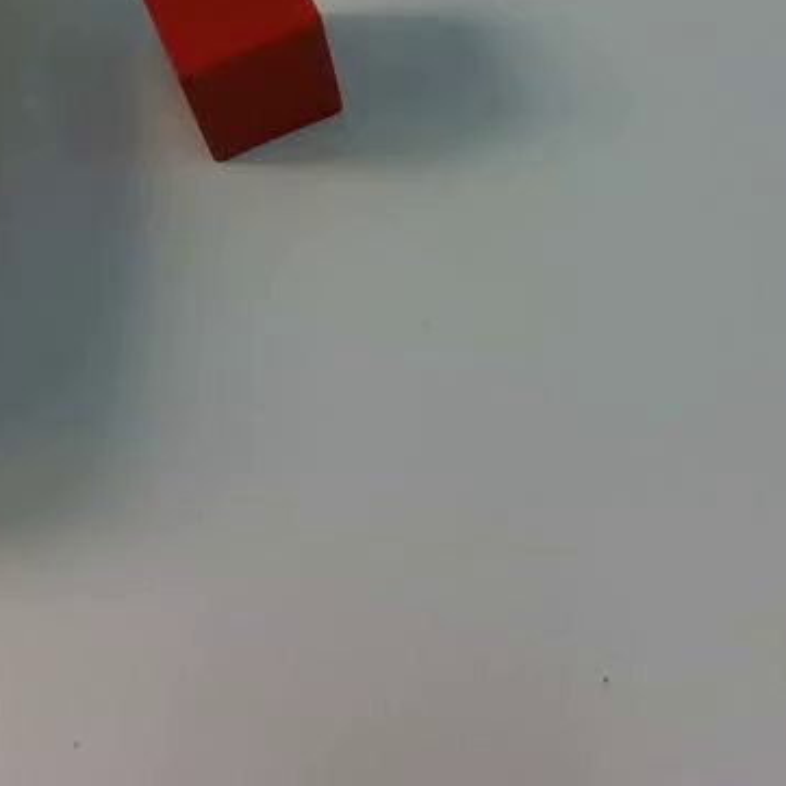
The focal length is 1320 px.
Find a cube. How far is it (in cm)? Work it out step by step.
Position in the image: (233, 9)
Endpoints: (175, 67), (314, 7)
Size in the image = √((314 − 175)² + (67 − 7)²) = 151 px
Physical size ≈ 4.7 cm
Depth = focal length × physical size / size in the image = 1320 × 4.7 / 151 = 41.1 cm
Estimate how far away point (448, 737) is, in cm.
36.1
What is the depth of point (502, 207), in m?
0.436
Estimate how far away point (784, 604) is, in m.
0.369
